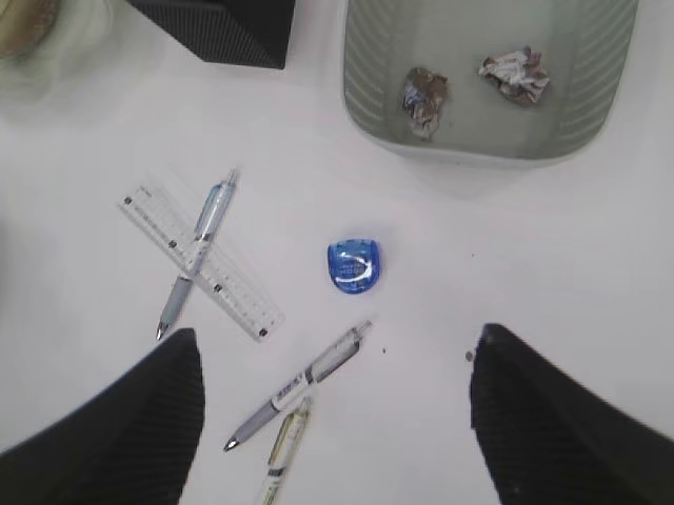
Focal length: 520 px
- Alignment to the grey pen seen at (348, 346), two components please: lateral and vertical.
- 0.5 in to the right; 6.3 in down
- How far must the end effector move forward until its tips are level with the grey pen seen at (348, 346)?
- 8.3 in
